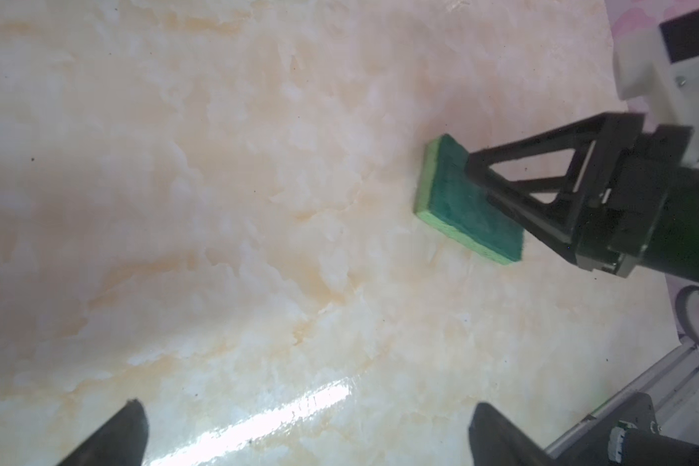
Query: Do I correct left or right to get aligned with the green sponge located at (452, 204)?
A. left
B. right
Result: B
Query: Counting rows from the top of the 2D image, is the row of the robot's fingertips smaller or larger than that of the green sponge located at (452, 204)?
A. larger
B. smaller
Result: A
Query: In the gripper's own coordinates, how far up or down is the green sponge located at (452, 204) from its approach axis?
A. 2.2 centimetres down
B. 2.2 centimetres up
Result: A
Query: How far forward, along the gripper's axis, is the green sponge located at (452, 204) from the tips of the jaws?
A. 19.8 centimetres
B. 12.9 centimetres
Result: A
